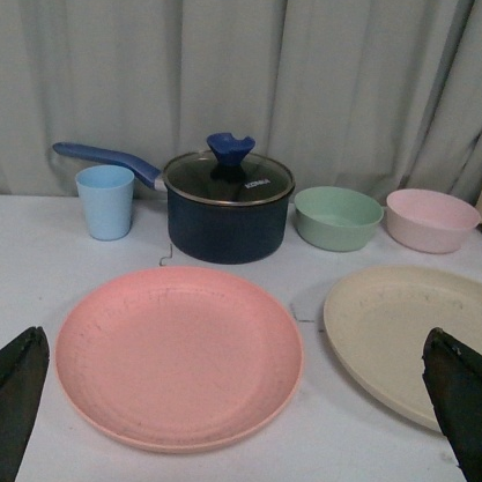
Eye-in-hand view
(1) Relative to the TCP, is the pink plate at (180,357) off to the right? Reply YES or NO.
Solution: NO
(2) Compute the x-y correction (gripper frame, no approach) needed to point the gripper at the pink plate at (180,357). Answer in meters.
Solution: 0.012 to the left, then 0.253 down
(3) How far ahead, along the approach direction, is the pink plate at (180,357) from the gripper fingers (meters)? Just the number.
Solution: 0.246
